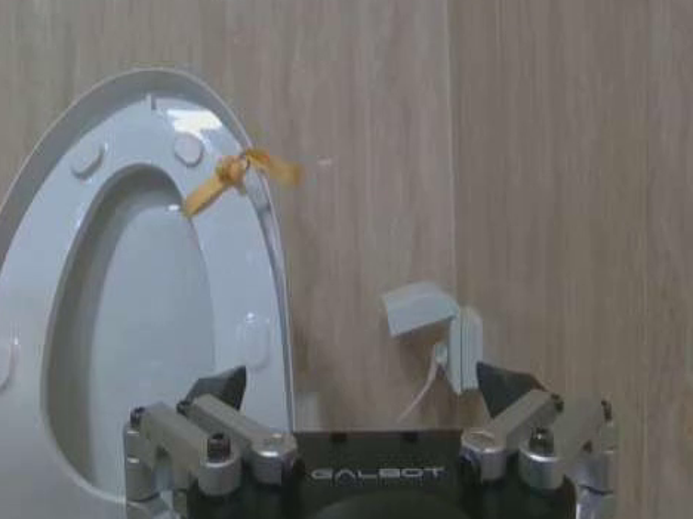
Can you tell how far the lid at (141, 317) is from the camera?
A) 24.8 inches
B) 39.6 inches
A
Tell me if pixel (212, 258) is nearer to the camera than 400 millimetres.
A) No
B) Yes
A
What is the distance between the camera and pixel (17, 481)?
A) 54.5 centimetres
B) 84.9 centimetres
A
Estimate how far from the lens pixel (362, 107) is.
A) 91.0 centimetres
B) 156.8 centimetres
A
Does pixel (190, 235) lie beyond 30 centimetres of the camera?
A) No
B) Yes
B
